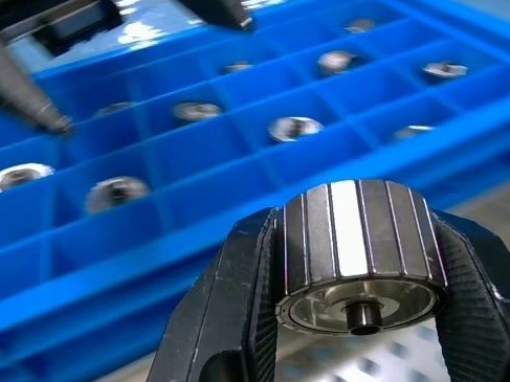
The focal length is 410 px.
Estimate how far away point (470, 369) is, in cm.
7.0
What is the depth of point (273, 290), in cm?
8.0
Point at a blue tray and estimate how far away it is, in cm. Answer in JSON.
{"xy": [75, 290], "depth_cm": 14.4}
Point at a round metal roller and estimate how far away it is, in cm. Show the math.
Position in the image: (357, 246)
Edge pixels: (283, 257), (440, 257)
Apparent size = 440 - 283 = 157 px
Real size: about 3.0 cm
Distance from the camera = focal length * real size / apparent size = 410 * 3.0 / 157 = 7.8 cm
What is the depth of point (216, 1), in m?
0.15
